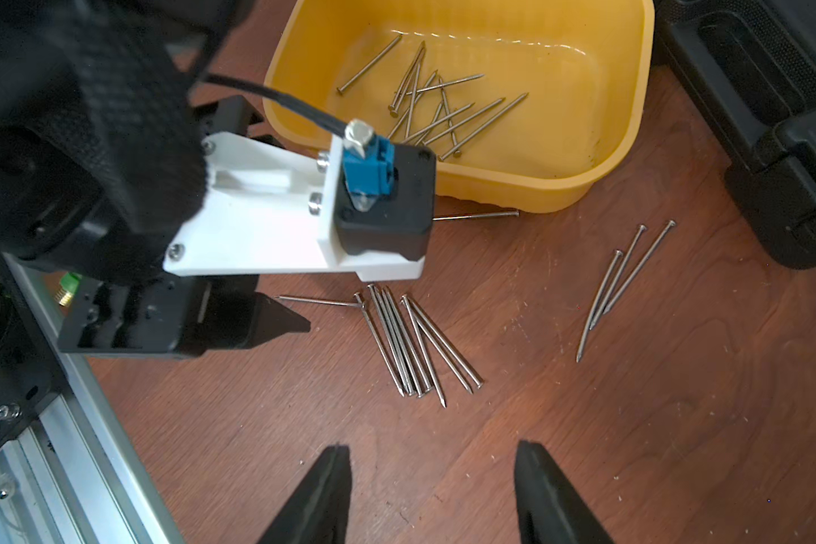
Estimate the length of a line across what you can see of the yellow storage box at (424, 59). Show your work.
True size ≈ 24.4 cm
Endpoints: (282, 34), (645, 98)
Size in the image = √((645 - 282)² + (98 - 34)²) = 369 px
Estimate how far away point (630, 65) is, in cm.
23.8
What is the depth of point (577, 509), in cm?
7.1
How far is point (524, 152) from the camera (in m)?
0.28
